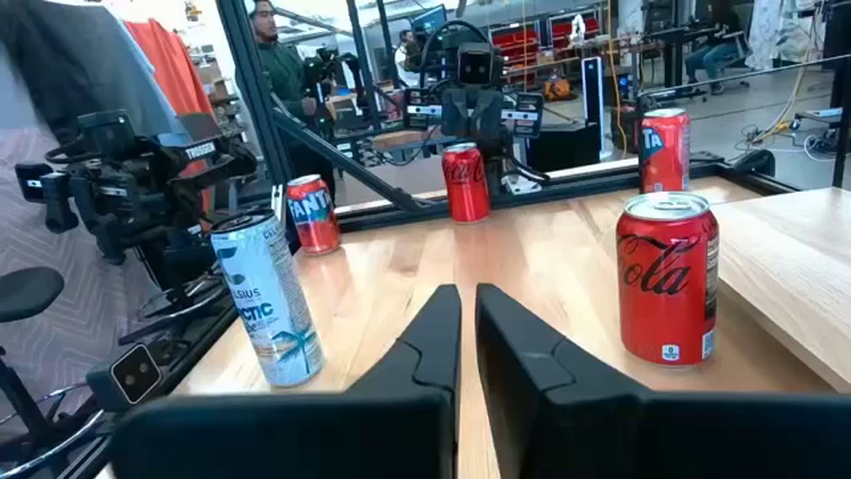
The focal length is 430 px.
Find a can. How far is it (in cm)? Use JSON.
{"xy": [246, 238], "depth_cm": 34.0}
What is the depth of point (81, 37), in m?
2.191
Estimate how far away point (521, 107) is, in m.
0.567
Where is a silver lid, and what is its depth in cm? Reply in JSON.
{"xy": [666, 205], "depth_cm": 30.6}
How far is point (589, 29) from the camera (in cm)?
436.9
